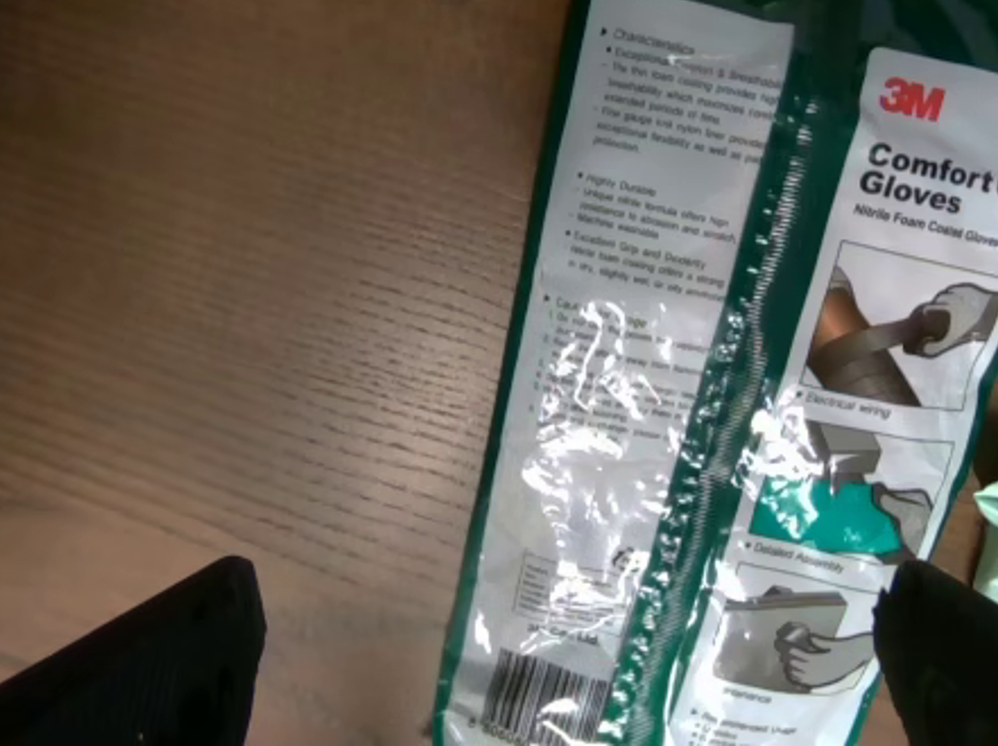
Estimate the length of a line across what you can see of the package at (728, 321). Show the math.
Actual span ≈ 12.8 cm
Edges: (521, 281), (992, 373)
Span in the image = √((992 - 521)² + (373 - 281)²) = 480 px
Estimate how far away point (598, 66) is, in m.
0.182
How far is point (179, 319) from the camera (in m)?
0.216
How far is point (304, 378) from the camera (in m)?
0.219
